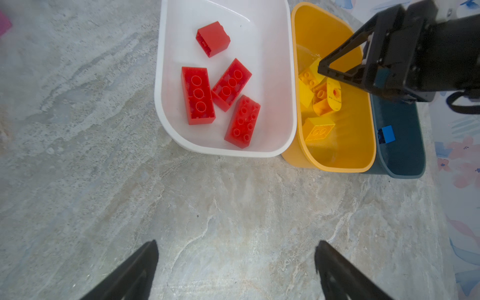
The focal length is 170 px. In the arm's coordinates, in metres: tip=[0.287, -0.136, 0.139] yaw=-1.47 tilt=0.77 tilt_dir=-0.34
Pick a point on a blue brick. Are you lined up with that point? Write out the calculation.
Blue brick: pixel (387, 134)
Spot straight below the gripper: (195, 219)
Error right in the image ≈ 0.385 m
Error up in the image ≈ 0.140 m
Image right, in the arm's axes = (cos(yaw), sin(yaw)) = (cos(-1.47), sin(-1.47)) = (0.101, -0.995)
Image up, in the arm's axes = (-sin(yaw), cos(yaw)) = (0.995, 0.101)
Move = error right · image right + error up · image up = 0.385 · (0.101, -0.995) + 0.140 · (0.995, 0.101) = (0.178, -0.369) m
New position = tip + move = (0.287, -0.136) + (0.178, -0.369) = (0.465, -0.505) m
Distance to move = √(0.178² + (-0.369)²) = 0.410 m
Lined up (within 0.02 m)? 0.410 ≥ 0.02, so no
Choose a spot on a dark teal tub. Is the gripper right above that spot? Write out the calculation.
Dark teal tub: pixel (405, 166)
Spot straight below the gripper: (195, 219)
Error right in the image ≈ 0.426 m
Error up in the image ≈ 0.078 m
Image right, in the arm's axes = (cos(yaw), sin(yaw)) = (cos(-1.47), sin(-1.47)) = (0.101, -0.995)
Image up, in the arm's axes = (-sin(yaw), cos(yaw)) = (0.995, 0.101)
Move = error right · image right + error up · image up = 0.426 · (0.101, -0.995) + 0.078 · (0.995, 0.101) = (0.121, -0.416) m
New position = tip + move = (0.287, -0.136) + (0.121, -0.416) = (0.408, -0.552) m
Distance to move = √(0.121² + (-0.416)²) = 0.433 m
Lined up (within 0.02 m)? 0.433 ≥ 0.02, so no
